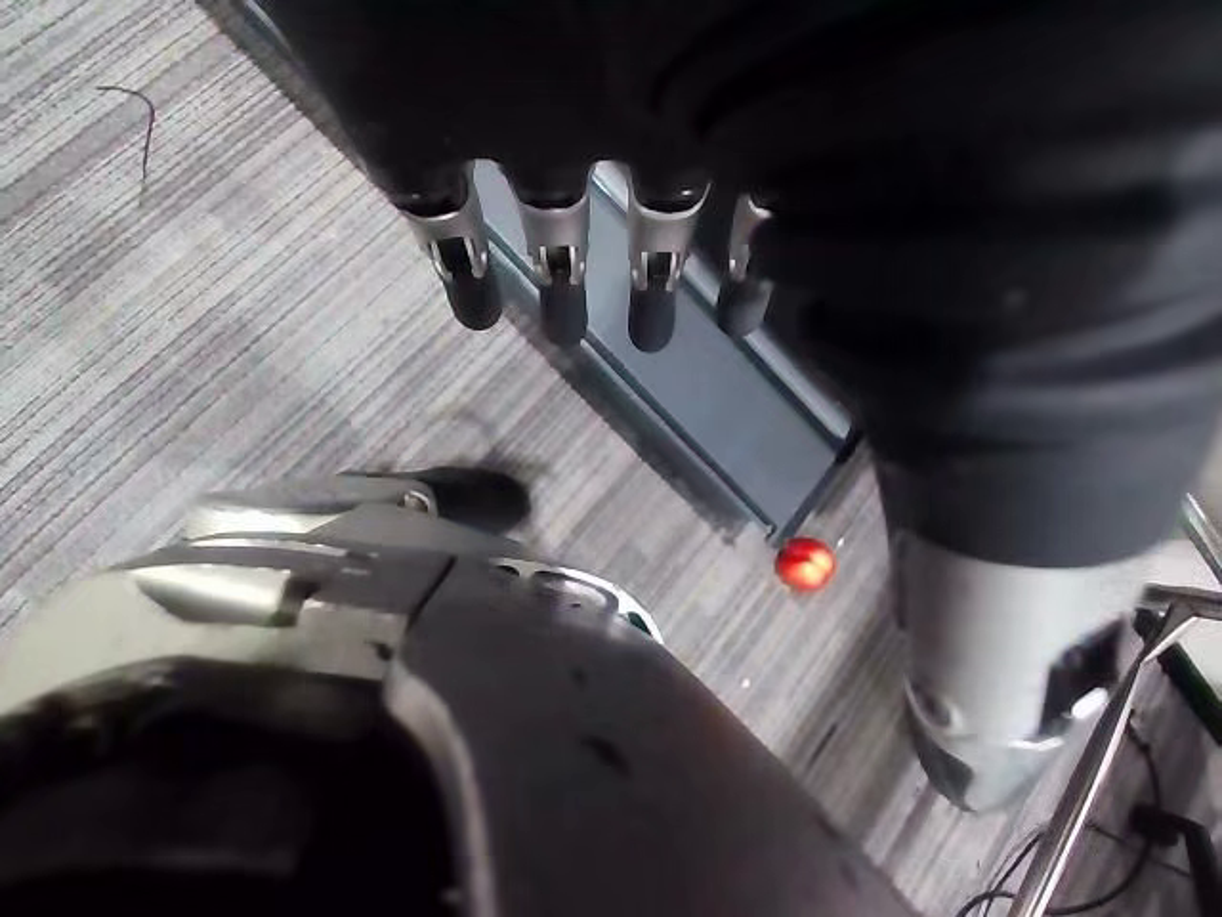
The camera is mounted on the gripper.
Question: Measured side to side, is the small red ball larger than 6 cm? Answer in JSON.
Answer: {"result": false}

Question: Camera-to-small red ball range? (in centimetres) Answer in JSON.
Answer: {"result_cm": 50.2}

